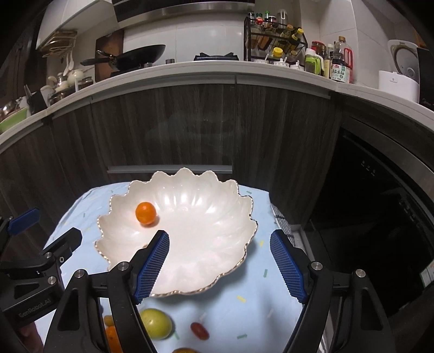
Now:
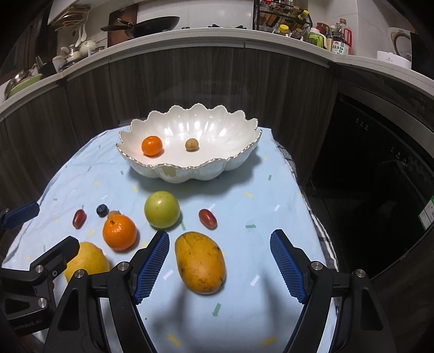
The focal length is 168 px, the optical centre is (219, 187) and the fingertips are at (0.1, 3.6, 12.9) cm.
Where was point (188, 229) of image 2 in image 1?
[181, 338]
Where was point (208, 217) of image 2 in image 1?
[199, 330]
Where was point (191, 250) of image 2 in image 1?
out of view
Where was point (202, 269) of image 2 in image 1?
out of view
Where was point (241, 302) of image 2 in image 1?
out of view
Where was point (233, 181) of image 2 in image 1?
[225, 281]
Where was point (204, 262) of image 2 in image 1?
out of view
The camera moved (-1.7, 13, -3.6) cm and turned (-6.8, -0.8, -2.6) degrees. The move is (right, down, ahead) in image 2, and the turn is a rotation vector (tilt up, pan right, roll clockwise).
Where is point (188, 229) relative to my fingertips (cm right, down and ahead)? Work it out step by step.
In image 1: (181, 338)
Lens distortion: too large to triangulate
Estimated depth ≈ 21.4 cm
Right of the camera ≈ -4.1 cm
Down from the camera ≈ 5.5 cm
Offset = (right, down, depth) - fingertips = (-4.1, 5.5, 21.4) - (0.1, 3.6, 12.9) = (-4.2, 1.9, 8.5) cm
Between the fingers? no
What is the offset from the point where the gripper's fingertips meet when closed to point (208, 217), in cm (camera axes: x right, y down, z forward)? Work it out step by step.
In image 1: (199, 330)
Lens distortion: too large to triangulate
Estimated depth ≈ 21.4 cm
Right of the camera = (x - centre x) × depth / focal length = (208 - 219) × 21.4 / 168 = -1.4 cm
Down from the camera = (y - centre y) × depth / focal length = (217 - 187) × 21.4 / 168 = 3.8 cm
Offset = (right, down, depth) - fingertips = (-1.4, 3.8, 21.4) - (0.1, 3.6, 12.9) = (-1.5, 0.2, 8.5) cm
Between the fingers? no
